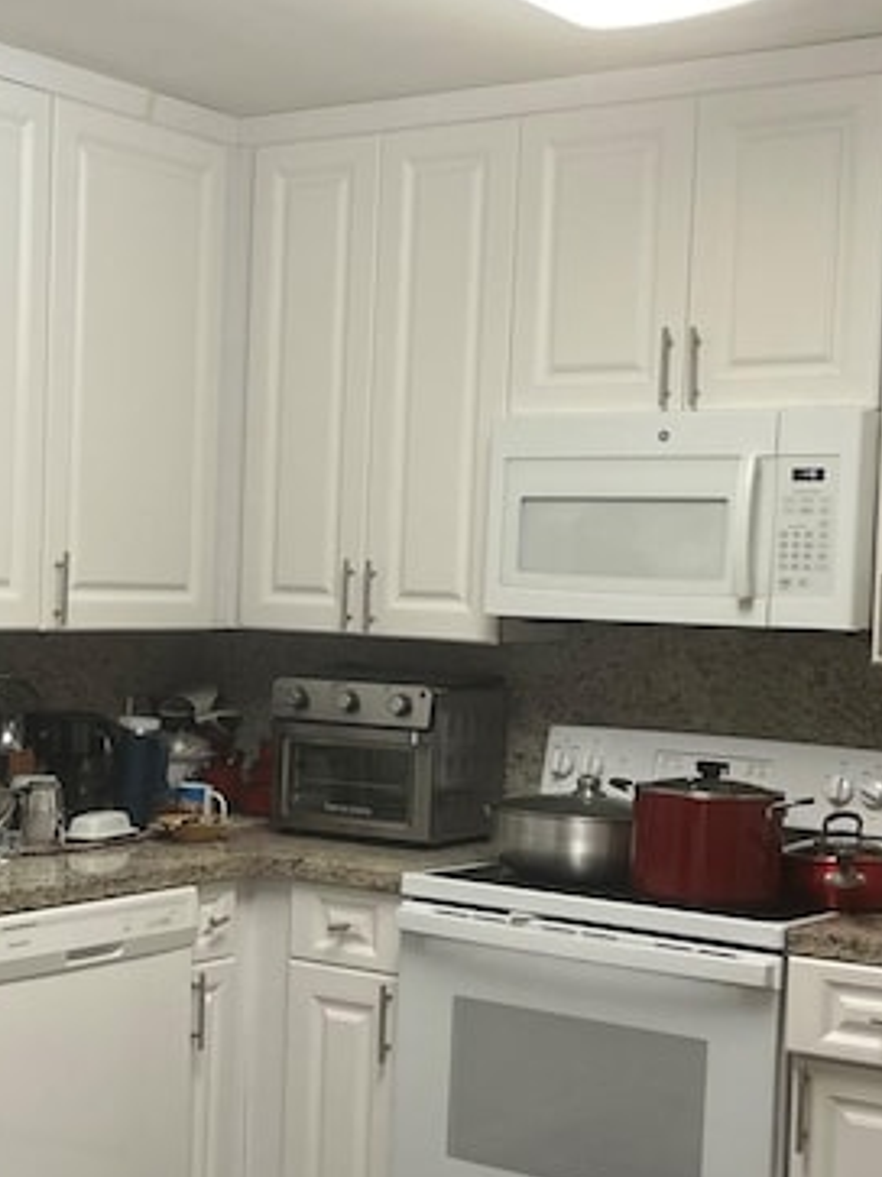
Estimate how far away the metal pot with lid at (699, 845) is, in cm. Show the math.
Opposite edges: (631, 836), (783, 836)
True size ≈ 25.2 cm
Size in the image = 783 − 631 = 152 px
Focal length ≈ 2040 px
Depth = focal length × true size ÷ size in the image = 2040 × 25.2 ÷ 152 = 338.2 cm
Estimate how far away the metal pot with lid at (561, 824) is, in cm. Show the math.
Opposite edges: (492, 831), (632, 831)
True size ≈ 24.6 cm
Size in the image = 632 − 492 = 140 px
Depth = focal length × true size ÷ size in the image = 2040 × 24.6 ÷ 140 = 358.5 cm
